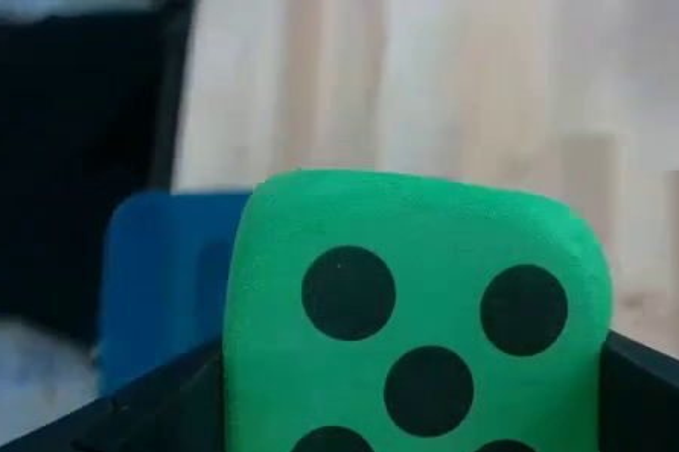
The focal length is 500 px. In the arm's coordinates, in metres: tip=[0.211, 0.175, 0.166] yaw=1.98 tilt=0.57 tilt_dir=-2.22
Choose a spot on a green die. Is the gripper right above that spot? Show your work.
Green die: pixel (420, 297)
Where the gripper would land: (419, 355)
Error right in the image ≈ 0.005 m
Error up in the image ≈ 0.011 m
Image right, in the arm's axes = (cos(yaw), sin(yaw)) = (cos(1.98), sin(1.98)) = (-0.398, 0.917)
Image up, in the arm's axes = (-sin(yaw), cos(yaw)) = (-0.917, -0.398)
Move = error right × image right + error up × image up = 0.005 × (-0.398, 0.917) + 0.011 × (-0.917, -0.398) = (-0.012, 0.000) m
Goal = tip + move = (0.211, 0.175) + (-0.012, 0.000) = (0.199, 0.175) m
Length of the move = √((-0.012)² + 0.000²) = 0.012 m
Lined up (within 0.02 m)? 0.012 < 0.02, so yes
